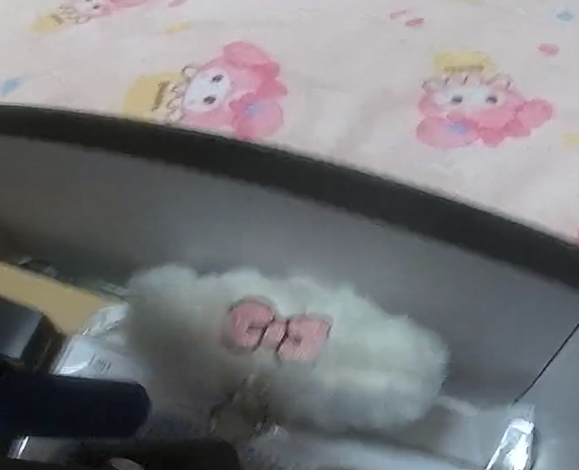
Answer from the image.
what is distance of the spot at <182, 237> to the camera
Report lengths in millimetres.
approximately 195 mm
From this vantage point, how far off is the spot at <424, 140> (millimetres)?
approximately 287 mm
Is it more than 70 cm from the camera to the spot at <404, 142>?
nope
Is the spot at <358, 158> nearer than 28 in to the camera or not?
yep
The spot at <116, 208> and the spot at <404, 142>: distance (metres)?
approximately 0.163 m
